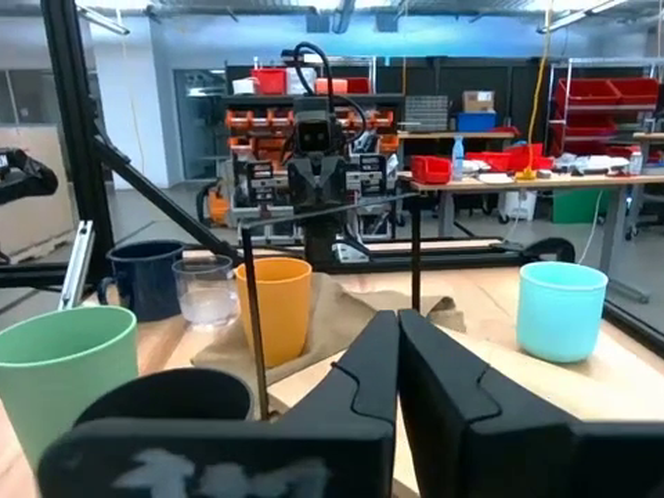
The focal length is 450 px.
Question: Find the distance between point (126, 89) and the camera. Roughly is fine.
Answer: ~5.1 m

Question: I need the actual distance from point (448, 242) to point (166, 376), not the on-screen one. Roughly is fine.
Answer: ~0.7 m

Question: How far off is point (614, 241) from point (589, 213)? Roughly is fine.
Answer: ~1.2 m

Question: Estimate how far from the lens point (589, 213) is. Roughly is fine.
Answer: ~3.9 m

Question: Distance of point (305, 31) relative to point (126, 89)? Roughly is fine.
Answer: ~2.1 m

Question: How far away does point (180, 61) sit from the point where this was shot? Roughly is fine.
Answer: ~5.1 m

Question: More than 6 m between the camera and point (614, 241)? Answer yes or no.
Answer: no

